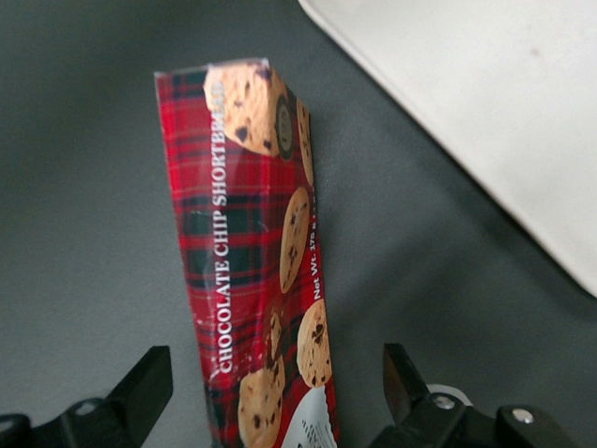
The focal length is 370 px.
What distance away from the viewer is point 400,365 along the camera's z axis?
0.409ft

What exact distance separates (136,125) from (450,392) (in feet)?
0.77

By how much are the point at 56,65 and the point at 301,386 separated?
22.9 cm

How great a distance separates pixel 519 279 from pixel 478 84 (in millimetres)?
105

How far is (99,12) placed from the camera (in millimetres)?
212

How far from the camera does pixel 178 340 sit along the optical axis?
0.21m

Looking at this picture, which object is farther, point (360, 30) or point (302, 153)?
point (360, 30)

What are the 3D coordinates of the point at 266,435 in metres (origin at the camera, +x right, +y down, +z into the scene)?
(-0.012, 0.077, 0.130)

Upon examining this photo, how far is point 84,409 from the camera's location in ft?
0.33

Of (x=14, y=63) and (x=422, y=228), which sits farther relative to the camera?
(x=14, y=63)

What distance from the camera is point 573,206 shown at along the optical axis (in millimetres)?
186

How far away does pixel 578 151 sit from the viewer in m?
0.18

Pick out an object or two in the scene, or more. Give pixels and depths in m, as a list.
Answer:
- tartan box (252, 263): 0.120 m
- cream tray (486, 102): 0.188 m

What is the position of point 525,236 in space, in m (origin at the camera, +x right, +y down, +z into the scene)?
(0.120, 0.006, 0.190)

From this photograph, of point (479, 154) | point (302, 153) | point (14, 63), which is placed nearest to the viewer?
point (302, 153)

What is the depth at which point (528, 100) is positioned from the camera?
0.609ft

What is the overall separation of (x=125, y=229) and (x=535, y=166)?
9.03 inches

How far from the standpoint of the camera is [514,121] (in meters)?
0.19
